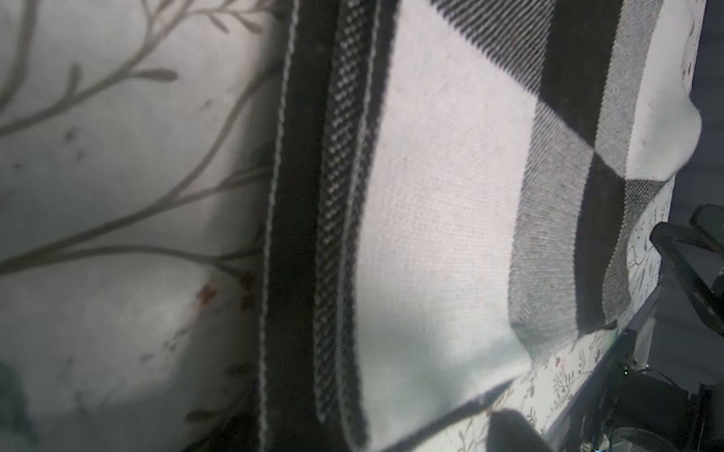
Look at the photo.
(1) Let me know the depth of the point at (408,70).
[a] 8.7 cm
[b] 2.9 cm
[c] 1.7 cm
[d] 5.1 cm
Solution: a
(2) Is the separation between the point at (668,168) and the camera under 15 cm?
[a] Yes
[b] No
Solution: b
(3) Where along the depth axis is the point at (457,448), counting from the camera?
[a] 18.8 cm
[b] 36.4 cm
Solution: a
